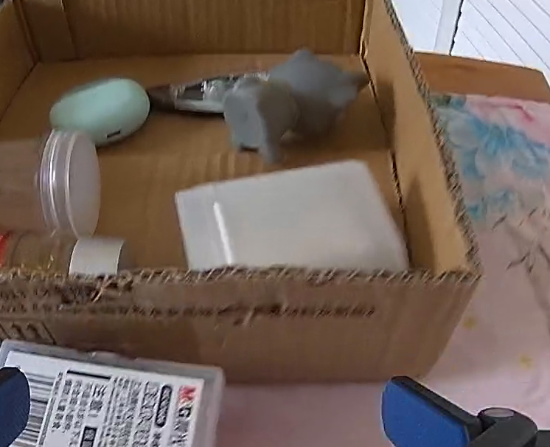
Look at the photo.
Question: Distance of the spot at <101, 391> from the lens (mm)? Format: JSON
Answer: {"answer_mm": 178}

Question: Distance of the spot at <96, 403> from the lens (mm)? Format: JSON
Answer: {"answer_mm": 176}

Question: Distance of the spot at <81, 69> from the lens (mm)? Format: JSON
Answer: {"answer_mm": 362}

